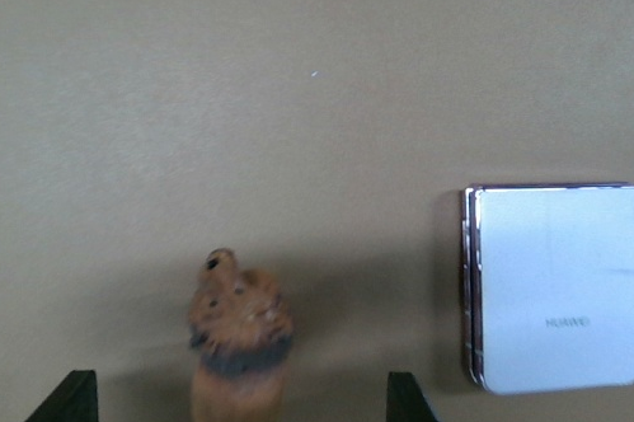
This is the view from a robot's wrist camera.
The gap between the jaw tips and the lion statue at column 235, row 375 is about 0.7 in.
